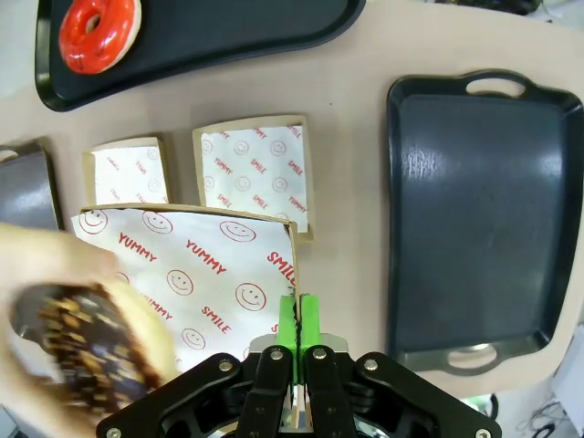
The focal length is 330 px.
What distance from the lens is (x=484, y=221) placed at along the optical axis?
0.38 m

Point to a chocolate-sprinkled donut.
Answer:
[87, 347]

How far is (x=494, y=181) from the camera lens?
0.36 m

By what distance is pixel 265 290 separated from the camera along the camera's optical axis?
15.7cm

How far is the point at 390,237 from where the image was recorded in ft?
1.25

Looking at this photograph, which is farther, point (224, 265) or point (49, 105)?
point (49, 105)

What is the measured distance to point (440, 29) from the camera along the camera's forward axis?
1.048 ft

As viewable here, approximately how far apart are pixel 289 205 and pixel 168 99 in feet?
0.68

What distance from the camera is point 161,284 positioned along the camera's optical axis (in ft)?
0.54

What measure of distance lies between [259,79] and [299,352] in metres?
0.33

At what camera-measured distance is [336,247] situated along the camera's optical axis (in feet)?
1.35

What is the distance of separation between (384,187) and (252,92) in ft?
0.63

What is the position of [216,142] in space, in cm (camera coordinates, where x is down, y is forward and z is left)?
(-10.2, 38.7, 9.3)

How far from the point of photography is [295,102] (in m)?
0.36

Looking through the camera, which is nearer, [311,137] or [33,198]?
[311,137]

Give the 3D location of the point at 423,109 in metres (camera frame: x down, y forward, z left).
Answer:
(-0.135, 0.347, -0.152)

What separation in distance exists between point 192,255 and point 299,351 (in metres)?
0.07

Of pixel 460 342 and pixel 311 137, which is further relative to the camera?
pixel 460 342
